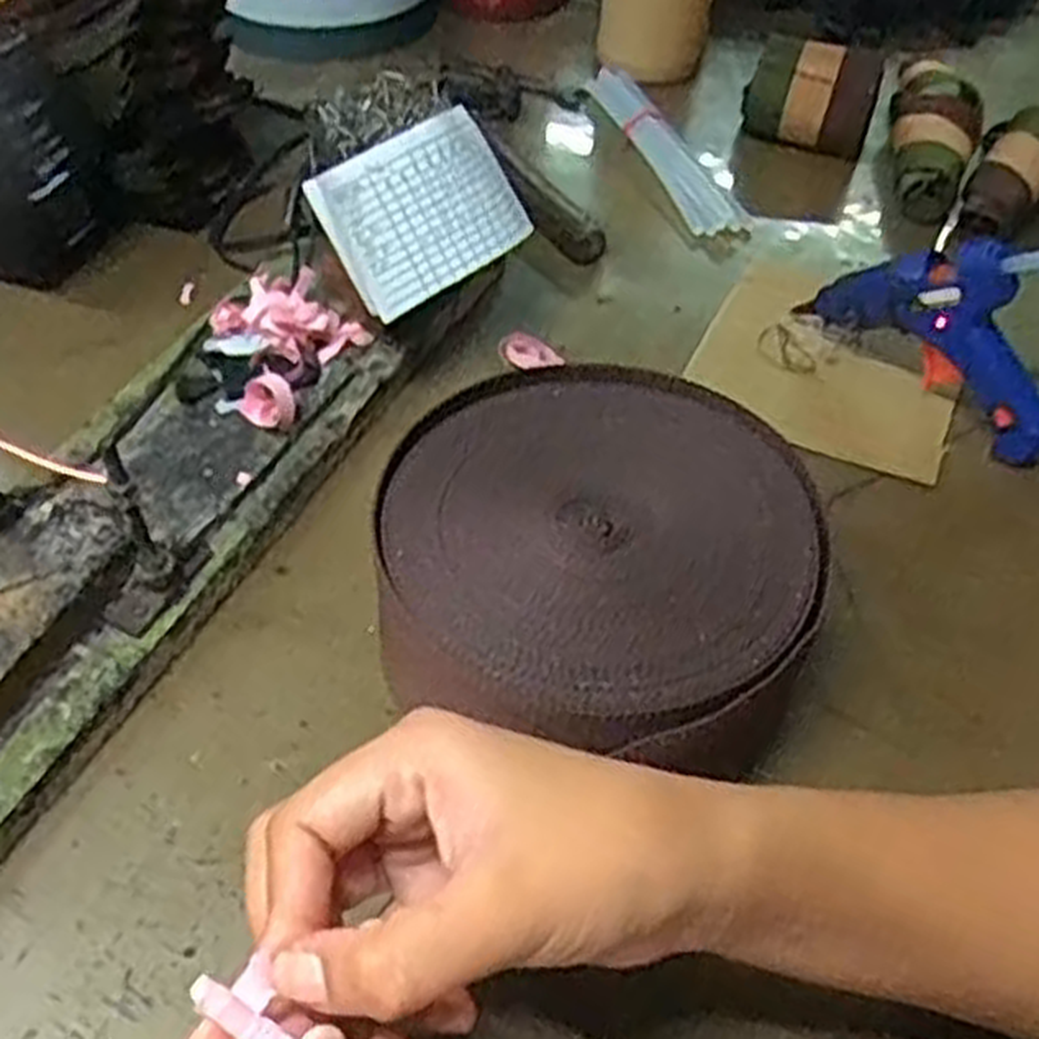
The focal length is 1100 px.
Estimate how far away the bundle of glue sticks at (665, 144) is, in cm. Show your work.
Endpoints: (598, 70), (739, 234)
Physical size ≈ 13.9 cm
Size in the image = √((739 − 598)² + (234 − 70)²) = 216 px
Depth = focal length × physical size / size in the image = 1100 × 13.9 / 216 = 70.8 cm
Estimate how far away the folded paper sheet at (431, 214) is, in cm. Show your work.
Endpoints: (336, 255), (501, 166)
Physical size ≈ 8.8 cm
Size in the image = √((501 − 336)² + (255 − 166)²) = 187 px
Depth = focal length × physical size / size in the image = 1100 × 8.8 / 187 = 51.8 cm
